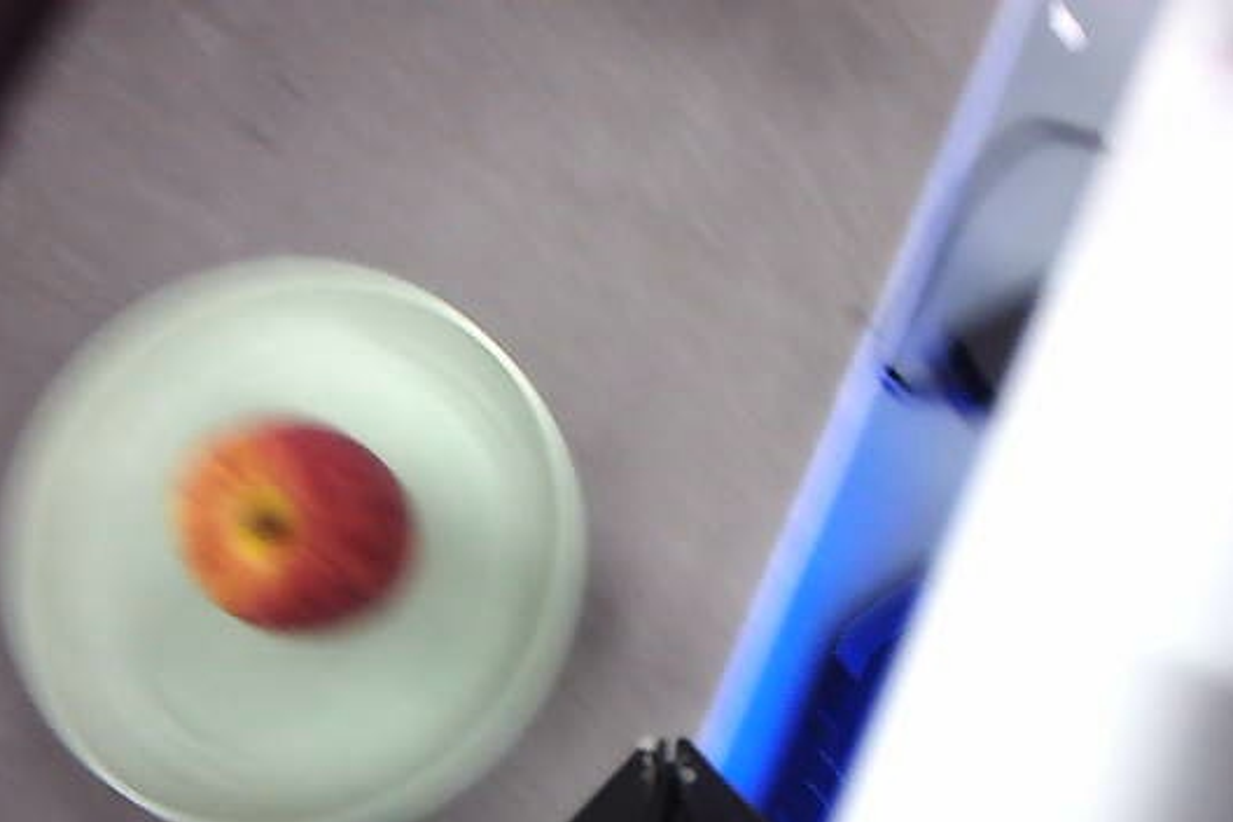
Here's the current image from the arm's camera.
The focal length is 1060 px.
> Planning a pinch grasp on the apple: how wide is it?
~0.073 m.
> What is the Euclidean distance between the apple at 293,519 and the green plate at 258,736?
~0.093 m.
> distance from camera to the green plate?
~0.377 m.
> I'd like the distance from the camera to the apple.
~0.331 m.
